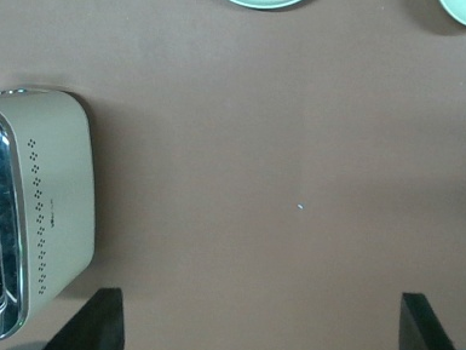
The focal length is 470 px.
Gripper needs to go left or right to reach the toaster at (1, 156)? Left!
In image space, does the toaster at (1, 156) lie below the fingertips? No.
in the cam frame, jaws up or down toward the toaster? Up, in its own frame.
